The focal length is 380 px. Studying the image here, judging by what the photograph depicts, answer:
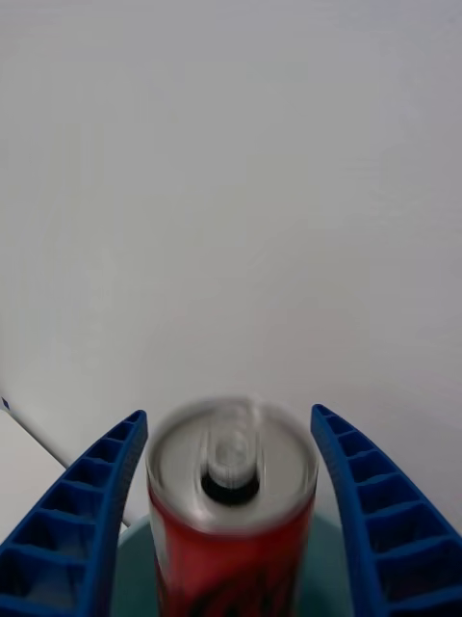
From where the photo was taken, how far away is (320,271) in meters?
0.191

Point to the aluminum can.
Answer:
[232, 511]

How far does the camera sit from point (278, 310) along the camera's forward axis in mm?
215

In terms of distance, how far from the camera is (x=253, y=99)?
0.186m

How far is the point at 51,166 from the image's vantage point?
0.330m

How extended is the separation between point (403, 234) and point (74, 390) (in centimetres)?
41.2

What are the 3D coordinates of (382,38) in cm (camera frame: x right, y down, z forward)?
(5.9, -10.4, 14.3)

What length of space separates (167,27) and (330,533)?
29.4 centimetres

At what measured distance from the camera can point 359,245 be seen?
173mm

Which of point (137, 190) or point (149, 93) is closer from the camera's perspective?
point (149, 93)

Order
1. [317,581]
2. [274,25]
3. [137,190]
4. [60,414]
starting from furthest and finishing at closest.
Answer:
[60,414], [137,190], [317,581], [274,25]

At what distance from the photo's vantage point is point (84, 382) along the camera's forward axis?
42.6 centimetres

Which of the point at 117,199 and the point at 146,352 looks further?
the point at 146,352

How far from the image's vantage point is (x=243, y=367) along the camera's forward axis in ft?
0.814

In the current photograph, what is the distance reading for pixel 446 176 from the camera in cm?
14.3

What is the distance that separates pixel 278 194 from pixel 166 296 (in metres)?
0.122

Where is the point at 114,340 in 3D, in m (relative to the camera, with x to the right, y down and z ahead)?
(-0.105, 0.027, 0.351)

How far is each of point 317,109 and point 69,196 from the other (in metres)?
0.236
